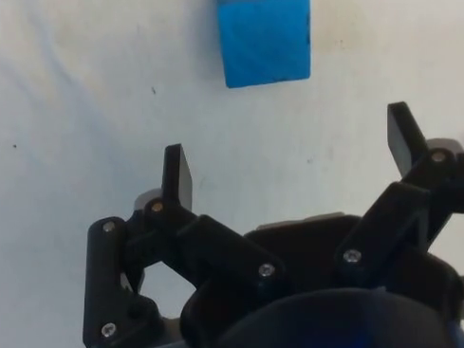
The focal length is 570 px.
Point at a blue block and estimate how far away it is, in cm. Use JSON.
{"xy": [263, 12], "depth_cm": 30.1}
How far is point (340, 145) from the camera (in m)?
0.420
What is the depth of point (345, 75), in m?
0.384
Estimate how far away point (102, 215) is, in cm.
46.2
